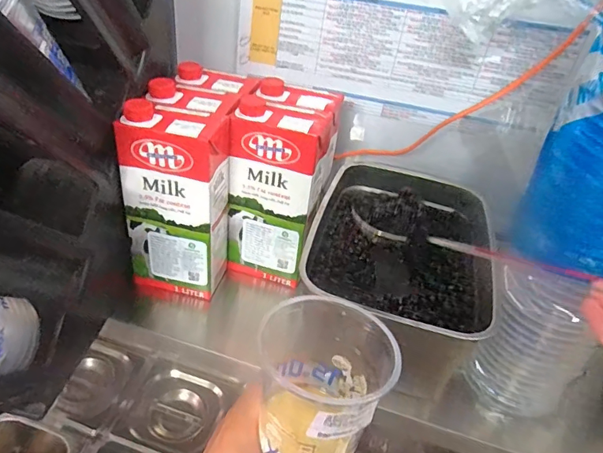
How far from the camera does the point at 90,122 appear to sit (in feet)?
1.258

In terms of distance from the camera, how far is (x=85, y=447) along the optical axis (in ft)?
2.308

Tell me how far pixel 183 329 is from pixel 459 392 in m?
0.314

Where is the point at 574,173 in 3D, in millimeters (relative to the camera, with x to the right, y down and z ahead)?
(188, -37, 332)

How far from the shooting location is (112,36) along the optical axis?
0.390 metres

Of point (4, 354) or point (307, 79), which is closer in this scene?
point (4, 354)

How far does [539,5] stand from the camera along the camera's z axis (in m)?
0.402

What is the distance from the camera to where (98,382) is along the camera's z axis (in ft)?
2.619

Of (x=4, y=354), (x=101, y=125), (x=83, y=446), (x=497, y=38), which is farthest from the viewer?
(x=83, y=446)

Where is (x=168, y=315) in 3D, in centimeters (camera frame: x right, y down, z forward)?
(-15.6, 10.3, 52.8)

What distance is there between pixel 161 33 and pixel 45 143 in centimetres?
19.8

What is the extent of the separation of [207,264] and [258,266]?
7.7 centimetres

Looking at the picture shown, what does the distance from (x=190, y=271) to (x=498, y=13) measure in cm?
37.1

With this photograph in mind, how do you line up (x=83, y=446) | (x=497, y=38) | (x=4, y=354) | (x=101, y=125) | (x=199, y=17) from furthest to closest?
(x=83, y=446)
(x=199, y=17)
(x=497, y=38)
(x=101, y=125)
(x=4, y=354)

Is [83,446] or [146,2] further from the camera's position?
[83,446]

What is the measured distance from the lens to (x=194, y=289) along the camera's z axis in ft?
1.671

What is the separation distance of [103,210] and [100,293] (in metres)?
0.089

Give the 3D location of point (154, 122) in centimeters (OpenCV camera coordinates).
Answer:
(-13.6, -9.5, 41.6)

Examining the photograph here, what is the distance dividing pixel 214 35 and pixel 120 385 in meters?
0.610

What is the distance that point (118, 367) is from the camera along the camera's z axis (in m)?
0.823

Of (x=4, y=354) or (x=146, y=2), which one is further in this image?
(x=146, y=2)

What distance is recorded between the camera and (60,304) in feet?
1.281

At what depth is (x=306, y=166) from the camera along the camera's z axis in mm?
451
